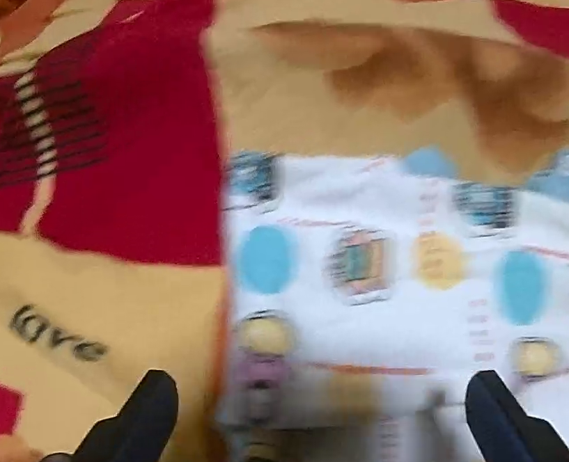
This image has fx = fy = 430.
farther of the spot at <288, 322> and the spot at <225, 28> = The spot at <225, 28>
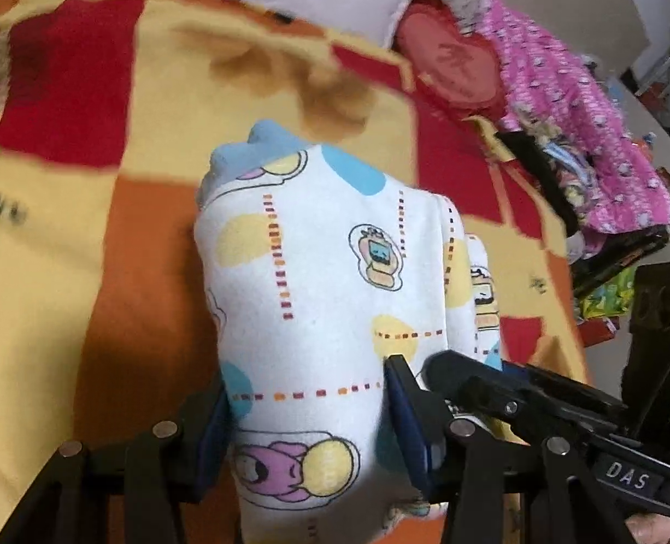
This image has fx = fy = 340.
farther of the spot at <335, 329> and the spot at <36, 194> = The spot at <36, 194>
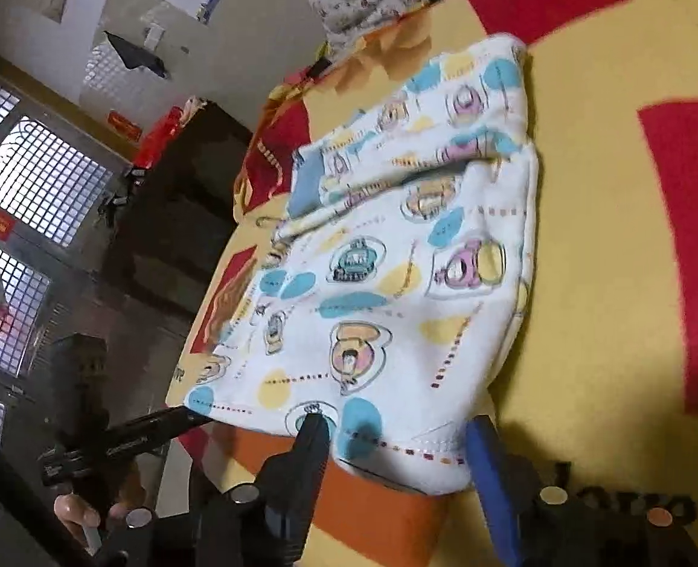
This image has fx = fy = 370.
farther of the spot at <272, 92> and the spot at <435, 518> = The spot at <272, 92>
